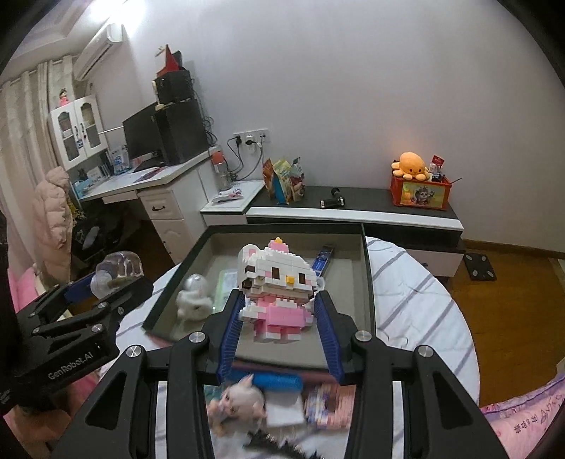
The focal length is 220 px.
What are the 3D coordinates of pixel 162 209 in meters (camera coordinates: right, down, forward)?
(-0.654, -0.184, 1.102)

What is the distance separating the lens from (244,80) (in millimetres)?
1021

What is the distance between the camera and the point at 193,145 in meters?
1.169

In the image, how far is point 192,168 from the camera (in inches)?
45.02

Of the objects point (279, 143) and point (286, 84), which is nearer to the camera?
point (286, 84)

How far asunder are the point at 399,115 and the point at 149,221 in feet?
8.278

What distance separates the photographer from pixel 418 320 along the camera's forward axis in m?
0.232

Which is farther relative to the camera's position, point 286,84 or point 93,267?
point 93,267

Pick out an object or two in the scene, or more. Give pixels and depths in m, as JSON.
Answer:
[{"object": "blue carton", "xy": [323, 259], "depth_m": 0.336}, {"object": "blue cylinder", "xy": [279, 381], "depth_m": 0.173}, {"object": "doll", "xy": [240, 402], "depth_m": 0.162}, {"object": "box", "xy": [366, 282], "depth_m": 0.254}, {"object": "white toy", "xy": [192, 294], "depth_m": 0.272}]

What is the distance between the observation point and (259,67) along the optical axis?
0.951 metres

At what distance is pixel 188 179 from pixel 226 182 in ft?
0.981

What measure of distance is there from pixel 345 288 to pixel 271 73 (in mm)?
1221

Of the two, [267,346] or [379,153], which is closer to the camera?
[267,346]

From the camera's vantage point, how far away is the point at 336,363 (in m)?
0.069

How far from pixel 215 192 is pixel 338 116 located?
89.6 centimetres

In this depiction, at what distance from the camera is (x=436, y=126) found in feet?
2.755

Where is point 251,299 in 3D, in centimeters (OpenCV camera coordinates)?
(-1.4, 2.9, 10.6)

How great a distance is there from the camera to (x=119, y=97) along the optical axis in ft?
4.099
